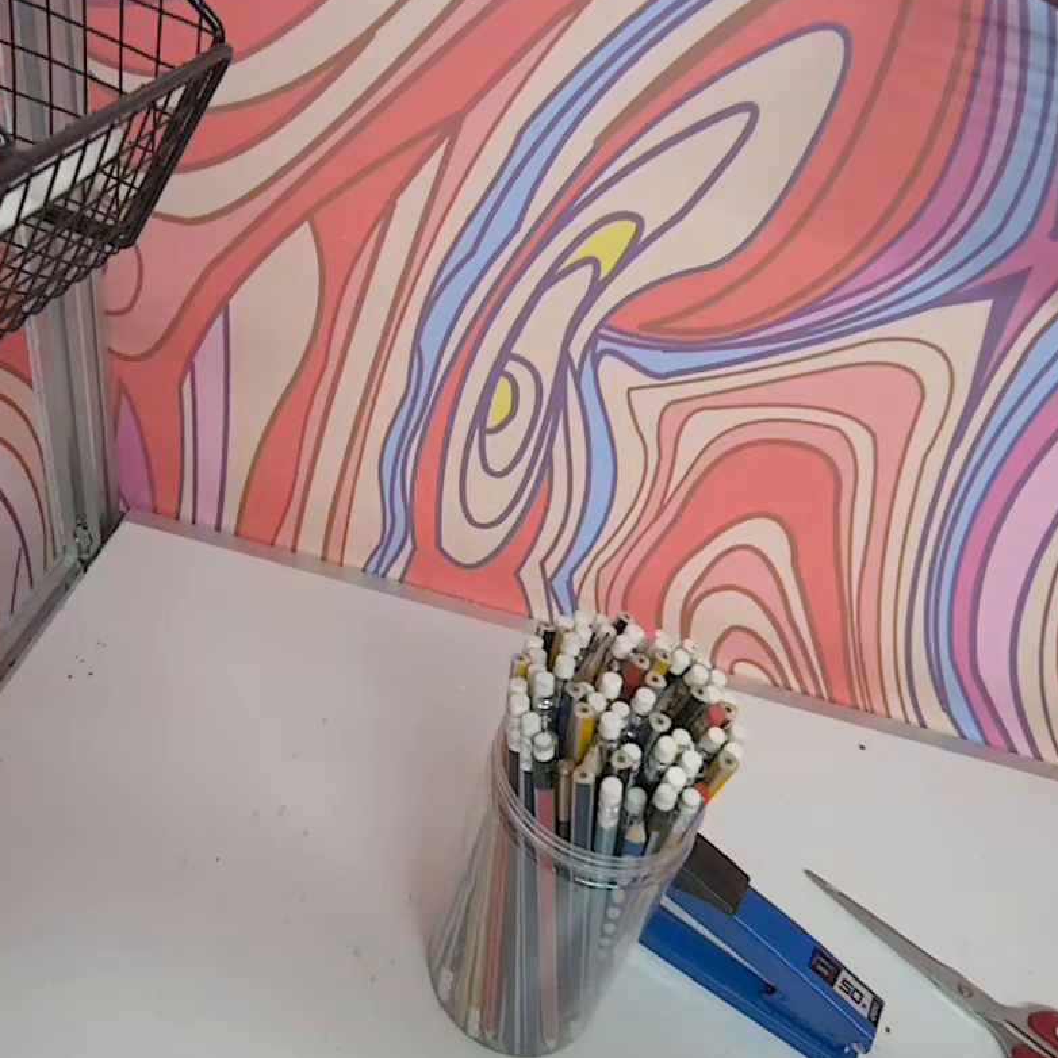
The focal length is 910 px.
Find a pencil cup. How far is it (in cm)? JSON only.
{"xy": [552, 909], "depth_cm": 34.9}
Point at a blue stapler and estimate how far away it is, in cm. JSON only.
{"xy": [724, 931], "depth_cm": 43.9}
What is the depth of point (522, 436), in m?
0.58
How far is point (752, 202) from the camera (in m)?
0.48
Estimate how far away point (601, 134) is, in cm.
47.0
